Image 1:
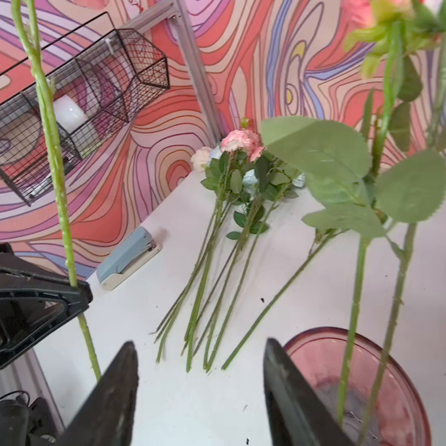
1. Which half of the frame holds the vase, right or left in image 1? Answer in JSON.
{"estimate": "right"}
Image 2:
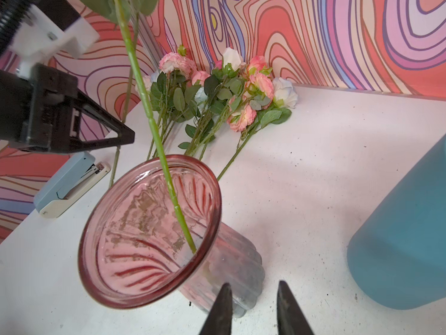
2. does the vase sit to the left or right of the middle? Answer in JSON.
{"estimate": "left"}
